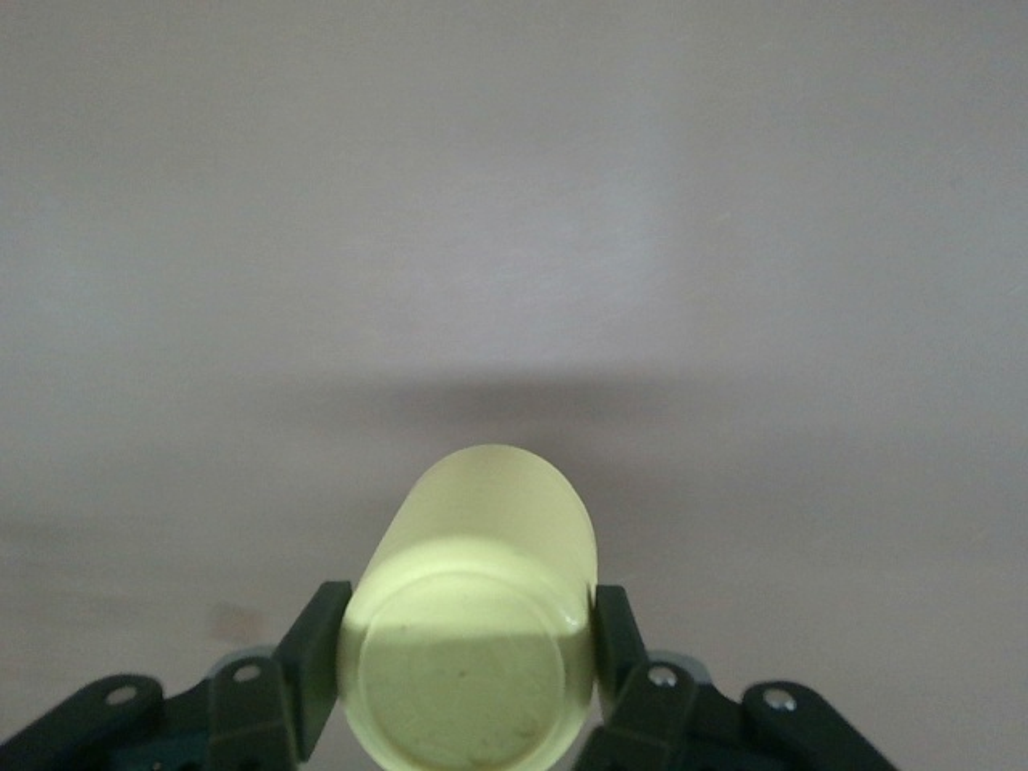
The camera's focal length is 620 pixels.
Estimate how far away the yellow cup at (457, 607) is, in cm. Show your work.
True span ≈ 5.3 cm
Edges: (347, 607), (590, 607)
Span in the image = 590 - 347 = 243 px
Distance = focal length * true span / span in the image = 620 * 5.3 / 243 = 13.5 cm
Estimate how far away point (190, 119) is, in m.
0.346
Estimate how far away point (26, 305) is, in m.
0.359
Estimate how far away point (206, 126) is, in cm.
34.6
